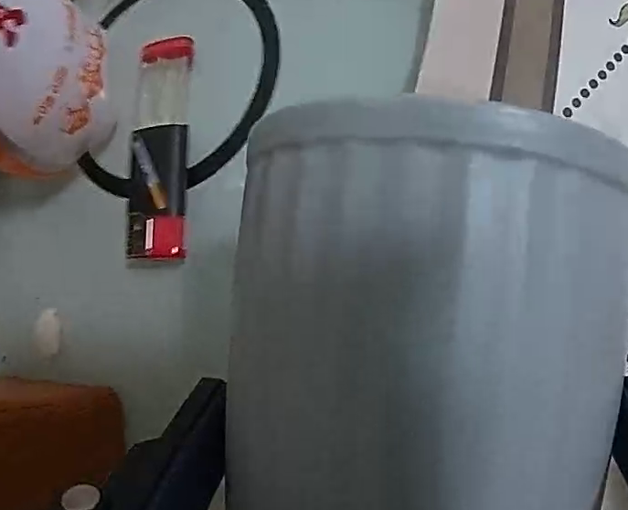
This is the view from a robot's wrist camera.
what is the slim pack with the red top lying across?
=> it's lying across a black ring.
depth of the spot at pixel [606, 160]
Use centimeters. A rough figure will do.
=> 8cm
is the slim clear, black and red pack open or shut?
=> it looks shut, with its red top on.
Could you estimate how far the grey ribbed cup at [426, 378] is from the camera, in centimeters? A rough figure will do.
=> 8cm
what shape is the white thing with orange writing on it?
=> rounded, like a ball
